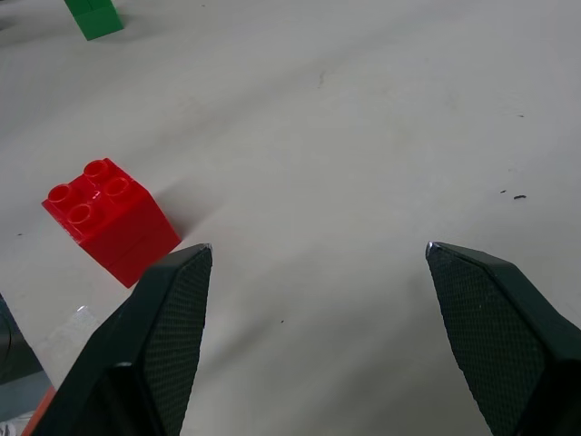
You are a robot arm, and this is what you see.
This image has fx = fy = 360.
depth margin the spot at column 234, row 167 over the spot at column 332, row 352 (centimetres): 6.3
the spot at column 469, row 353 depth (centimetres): 8.1
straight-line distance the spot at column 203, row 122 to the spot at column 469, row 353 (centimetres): 17.6
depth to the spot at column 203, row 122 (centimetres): 20.6
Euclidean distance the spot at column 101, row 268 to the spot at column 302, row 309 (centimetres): 9.1
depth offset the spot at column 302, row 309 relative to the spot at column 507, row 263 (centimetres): 5.6
